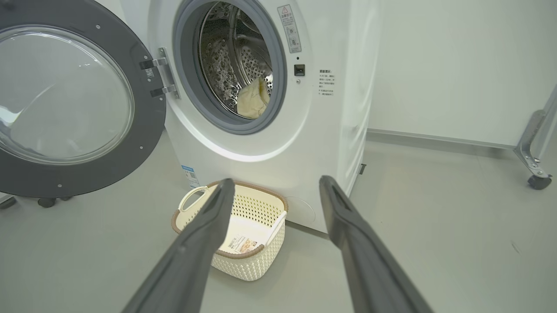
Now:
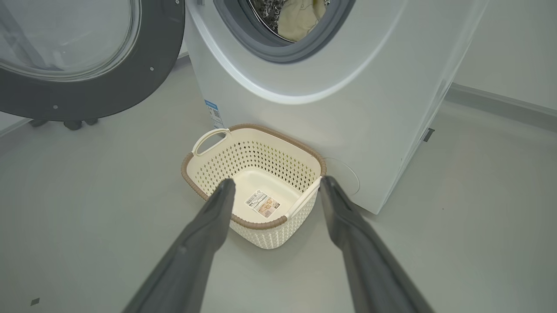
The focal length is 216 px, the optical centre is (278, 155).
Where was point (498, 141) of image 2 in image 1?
[414, 166]
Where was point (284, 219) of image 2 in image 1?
[262, 246]
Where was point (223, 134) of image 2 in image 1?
[202, 191]
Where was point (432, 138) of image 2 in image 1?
[366, 172]
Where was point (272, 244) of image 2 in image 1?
[256, 273]
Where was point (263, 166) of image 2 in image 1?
[238, 213]
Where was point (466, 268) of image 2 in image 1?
[404, 264]
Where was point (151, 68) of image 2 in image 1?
[141, 147]
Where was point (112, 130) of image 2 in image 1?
[89, 203]
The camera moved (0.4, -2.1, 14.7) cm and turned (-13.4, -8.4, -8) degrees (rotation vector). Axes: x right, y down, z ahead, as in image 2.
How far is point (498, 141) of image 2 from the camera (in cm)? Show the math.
Same point in image 1: (414, 166)
Lens distortion: too large to triangulate
Depth by eye ≈ 66.7 cm
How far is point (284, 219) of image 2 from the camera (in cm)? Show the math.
Same point in image 1: (262, 246)
Lens distortion: small
With the camera's turn undone = (262, 246) rotated by (13.4, 8.4, 8) degrees = (285, 190)
Disparity in y = 190 - 219 = -29 px
Pixels from centre = 190 - 155 = 35 px
Depth = (focal length · move down - pixels from centre · move ahead) / disparity = (216 · (-2.1) - 35 · 14.7) / (-29) = (-453.6 - 514.5) / (-29) = -968.1 / (-29) = 33.4 cm
